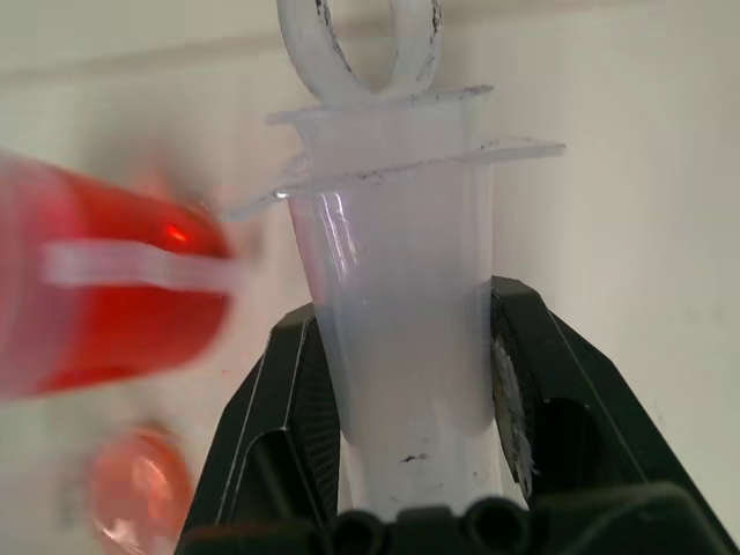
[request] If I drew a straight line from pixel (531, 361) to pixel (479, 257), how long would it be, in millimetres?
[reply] 19 millimetres.
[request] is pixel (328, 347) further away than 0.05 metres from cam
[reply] Yes.
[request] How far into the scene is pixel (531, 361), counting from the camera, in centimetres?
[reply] 6.4 centimetres.
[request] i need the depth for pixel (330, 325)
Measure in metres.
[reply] 0.078 metres.
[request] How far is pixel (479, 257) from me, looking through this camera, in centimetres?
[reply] 7.5 centimetres.
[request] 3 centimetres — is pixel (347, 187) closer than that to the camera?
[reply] No.
